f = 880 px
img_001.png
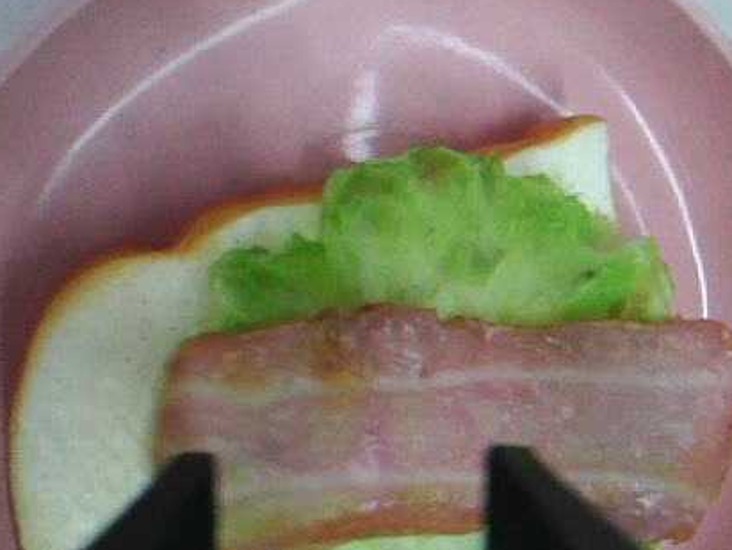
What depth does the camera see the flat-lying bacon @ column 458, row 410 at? 16.7 cm
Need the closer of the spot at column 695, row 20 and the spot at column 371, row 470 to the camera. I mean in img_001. the spot at column 371, row 470
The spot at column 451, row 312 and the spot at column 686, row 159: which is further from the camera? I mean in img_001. the spot at column 686, row 159
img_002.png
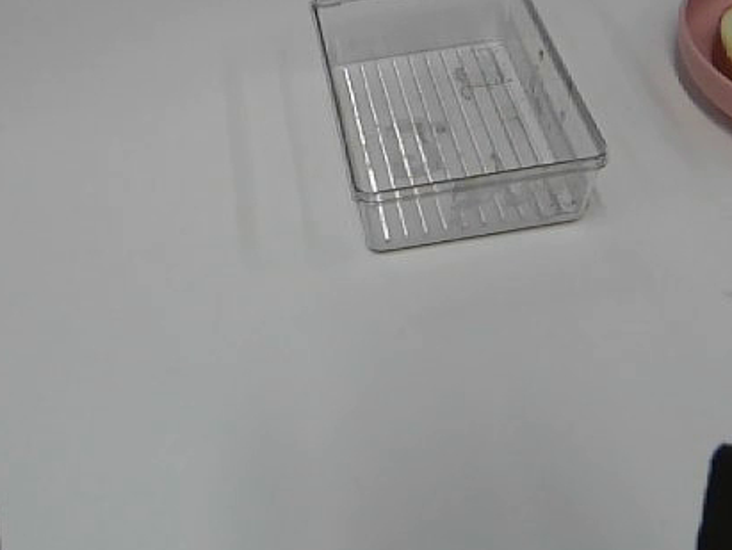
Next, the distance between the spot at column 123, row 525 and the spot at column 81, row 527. 1.9 cm
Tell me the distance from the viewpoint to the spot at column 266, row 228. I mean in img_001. 15.9 cm
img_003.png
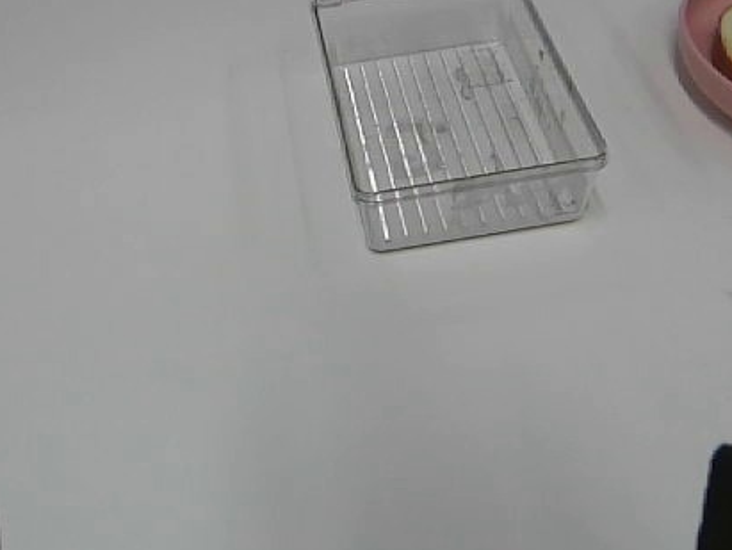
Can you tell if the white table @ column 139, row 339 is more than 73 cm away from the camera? no
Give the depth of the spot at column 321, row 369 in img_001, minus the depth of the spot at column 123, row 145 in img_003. -40.0 cm
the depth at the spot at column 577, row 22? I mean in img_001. 19.1 cm
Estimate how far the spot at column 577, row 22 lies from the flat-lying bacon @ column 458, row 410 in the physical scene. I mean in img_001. 8.8 cm
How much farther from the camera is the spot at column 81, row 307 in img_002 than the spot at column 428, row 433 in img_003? 6.2 cm
